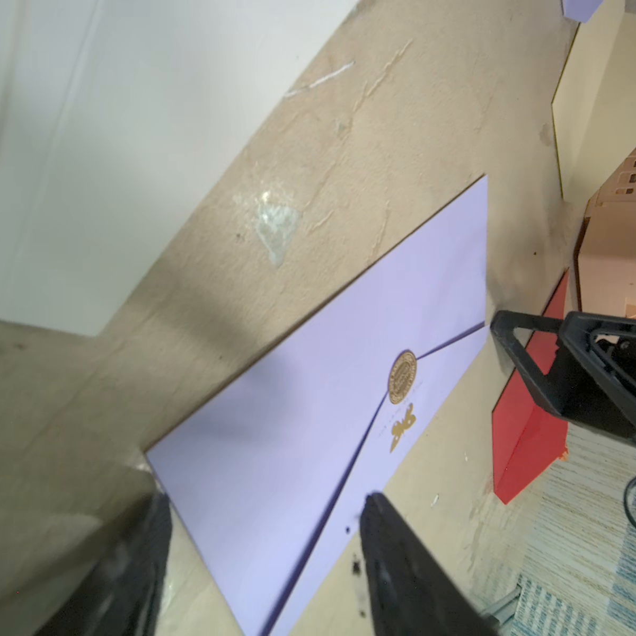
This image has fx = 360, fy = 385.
- Horizontally in the camera view, the space between the lilac envelope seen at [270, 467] and the round gold seal lies on which side of the round gold seal, left or right?
= left
- From the camera's view, is the claim 'the lilac envelope is not left of the round gold seal' mistaken?
= yes
